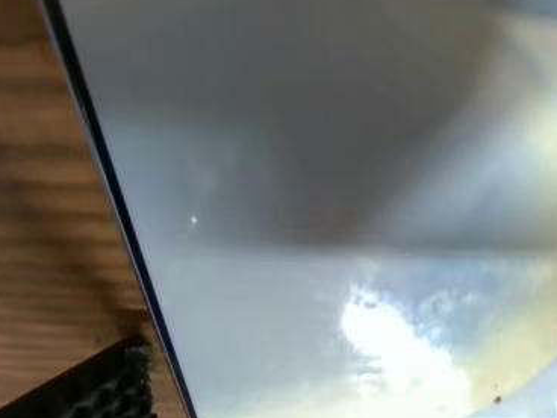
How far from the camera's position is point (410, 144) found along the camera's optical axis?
0.206 ft

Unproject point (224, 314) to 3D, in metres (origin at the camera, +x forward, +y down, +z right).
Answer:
(0.090, 0.018, -0.009)

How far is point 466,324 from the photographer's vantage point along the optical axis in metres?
0.083

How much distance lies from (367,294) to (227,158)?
0.108ft

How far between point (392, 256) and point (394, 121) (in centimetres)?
2.4

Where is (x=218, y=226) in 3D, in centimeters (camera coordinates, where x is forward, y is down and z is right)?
(7.7, 0.3, -0.9)

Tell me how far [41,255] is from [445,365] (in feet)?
0.242

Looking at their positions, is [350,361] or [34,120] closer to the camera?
[34,120]

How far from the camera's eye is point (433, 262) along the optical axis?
7.5 cm

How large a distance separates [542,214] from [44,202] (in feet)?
0.241

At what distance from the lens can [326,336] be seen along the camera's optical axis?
0.090 meters

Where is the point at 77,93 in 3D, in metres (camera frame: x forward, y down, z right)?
(0.066, -0.015, -0.025)

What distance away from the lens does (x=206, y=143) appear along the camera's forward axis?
6.8 centimetres

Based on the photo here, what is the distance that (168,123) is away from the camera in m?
0.066

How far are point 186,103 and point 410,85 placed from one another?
2.8cm

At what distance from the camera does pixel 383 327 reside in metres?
0.087

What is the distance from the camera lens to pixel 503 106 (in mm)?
57

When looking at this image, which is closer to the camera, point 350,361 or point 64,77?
point 64,77

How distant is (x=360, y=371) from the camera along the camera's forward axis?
9.5 cm

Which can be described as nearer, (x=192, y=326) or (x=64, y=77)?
(x=64, y=77)
